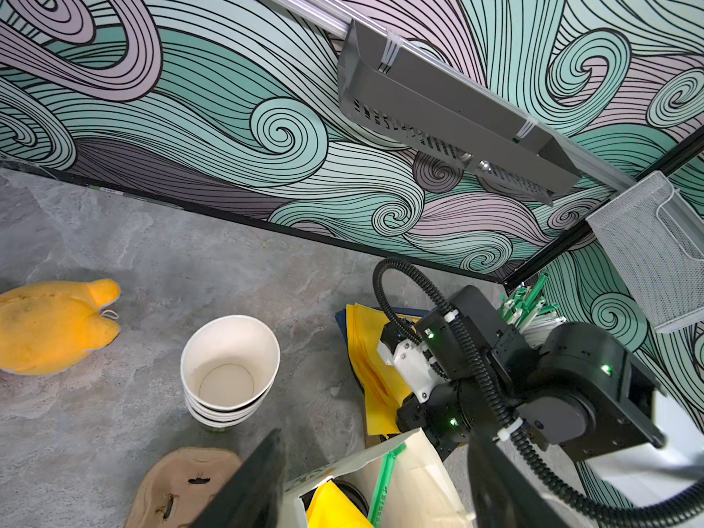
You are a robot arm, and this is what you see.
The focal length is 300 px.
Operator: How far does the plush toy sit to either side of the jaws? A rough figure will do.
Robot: Left 15 in
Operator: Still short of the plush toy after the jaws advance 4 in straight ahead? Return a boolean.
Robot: True
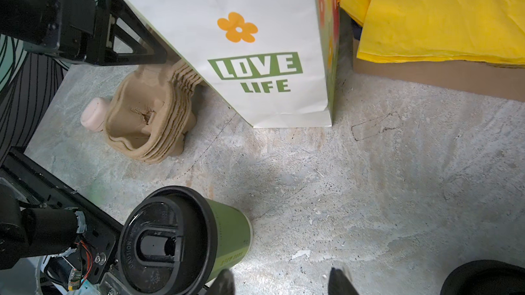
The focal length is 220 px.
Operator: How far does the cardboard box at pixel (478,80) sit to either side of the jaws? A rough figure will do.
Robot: Right 8 in
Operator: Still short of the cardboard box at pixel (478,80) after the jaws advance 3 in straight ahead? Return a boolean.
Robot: True
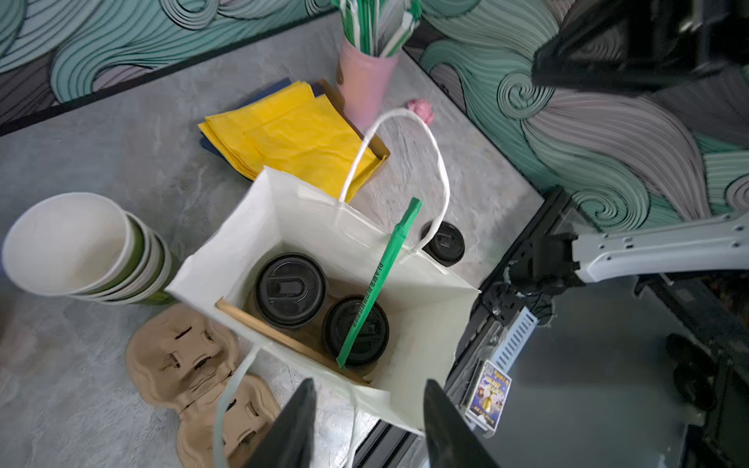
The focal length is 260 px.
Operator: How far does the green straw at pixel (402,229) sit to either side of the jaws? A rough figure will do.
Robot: Right 1 in
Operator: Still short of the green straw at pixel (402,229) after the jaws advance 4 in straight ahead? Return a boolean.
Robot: True
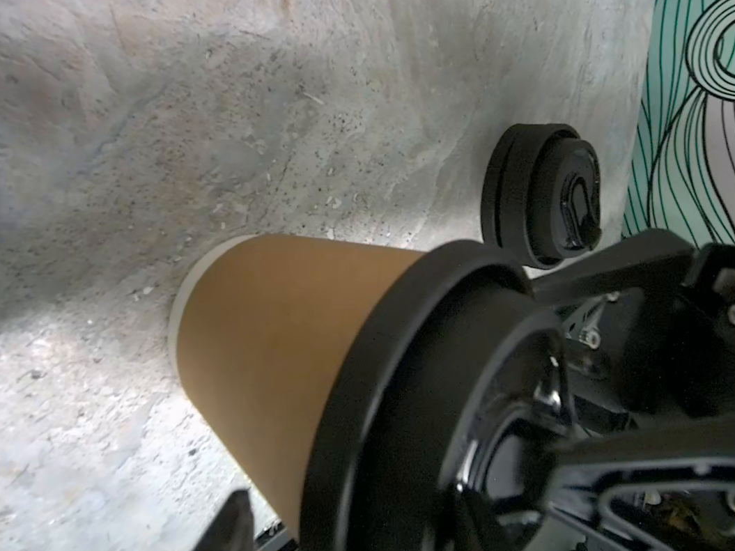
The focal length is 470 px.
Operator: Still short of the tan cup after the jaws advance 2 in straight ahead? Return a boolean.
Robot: False
